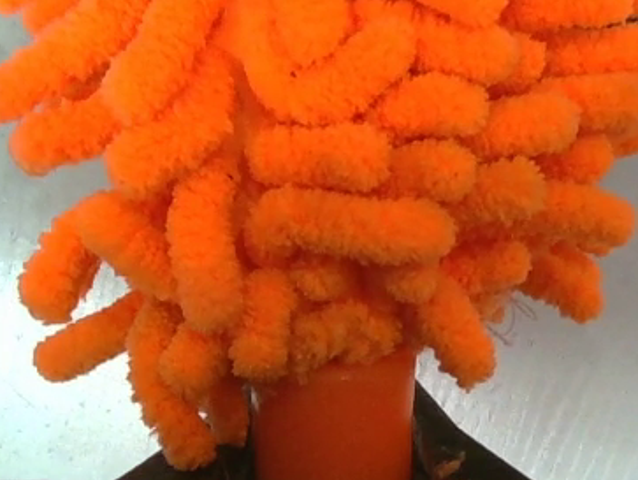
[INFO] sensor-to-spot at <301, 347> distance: 86 mm.
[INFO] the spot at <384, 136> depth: 81 mm.
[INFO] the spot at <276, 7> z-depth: 79 mm.
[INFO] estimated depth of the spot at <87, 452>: 193 mm.
